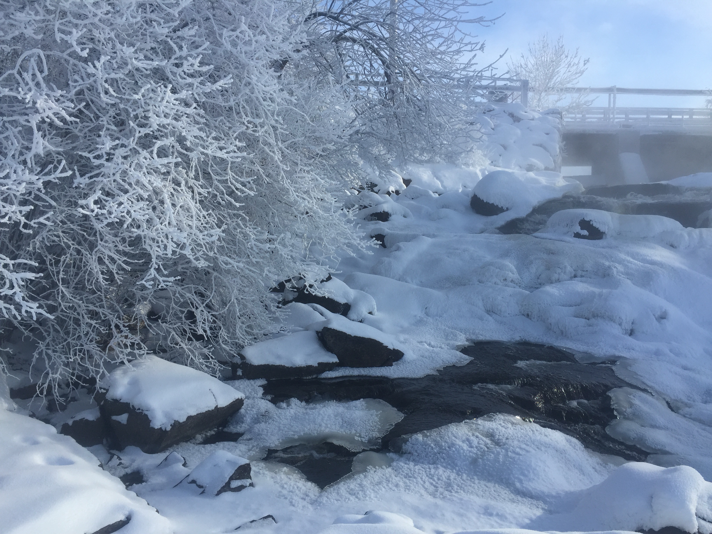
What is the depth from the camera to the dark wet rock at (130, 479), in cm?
328.7
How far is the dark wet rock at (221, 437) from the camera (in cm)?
395.1
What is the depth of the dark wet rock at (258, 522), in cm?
266.6
